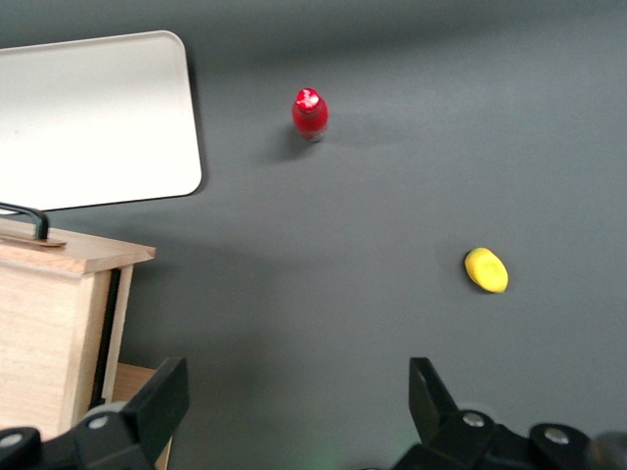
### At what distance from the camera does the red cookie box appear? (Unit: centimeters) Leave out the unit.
not found

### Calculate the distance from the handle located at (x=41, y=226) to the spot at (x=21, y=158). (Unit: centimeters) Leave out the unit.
34.6

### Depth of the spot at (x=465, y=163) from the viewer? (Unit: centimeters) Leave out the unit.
64.8

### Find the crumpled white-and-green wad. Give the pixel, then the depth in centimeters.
can't see any crumpled white-and-green wad

